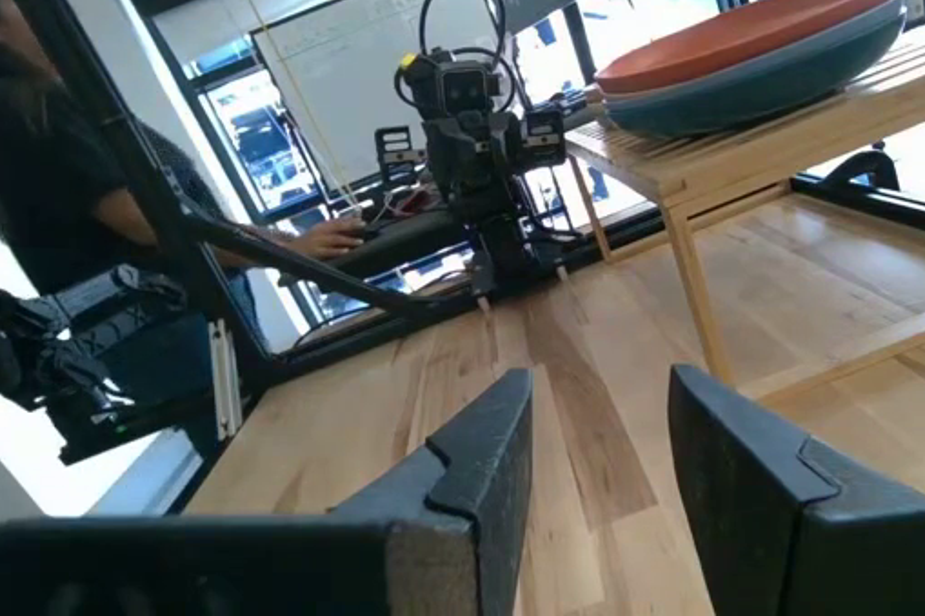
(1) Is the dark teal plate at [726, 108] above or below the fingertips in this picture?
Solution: above
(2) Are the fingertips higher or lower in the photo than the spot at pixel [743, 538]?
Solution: higher
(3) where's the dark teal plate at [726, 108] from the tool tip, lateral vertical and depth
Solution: 91 mm to the right; 35 mm up; 251 mm forward
